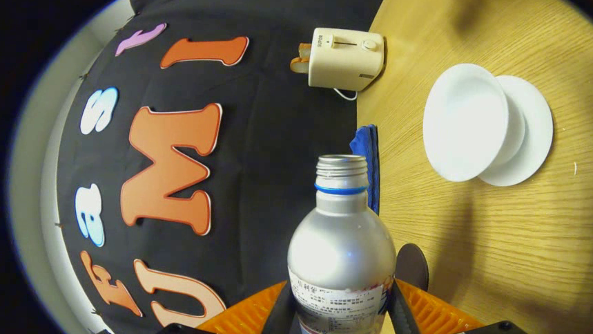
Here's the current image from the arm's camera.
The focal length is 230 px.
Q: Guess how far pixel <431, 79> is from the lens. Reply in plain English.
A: The distance between the lens and pixel <431, 79> is 21.0 cm.
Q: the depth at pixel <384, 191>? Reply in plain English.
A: The distance between the lens and pixel <384, 191> is 34.4 cm.
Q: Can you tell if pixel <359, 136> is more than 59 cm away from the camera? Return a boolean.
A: False
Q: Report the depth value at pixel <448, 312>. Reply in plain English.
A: The camera is separated from pixel <448, 312> by 6.3 cm.
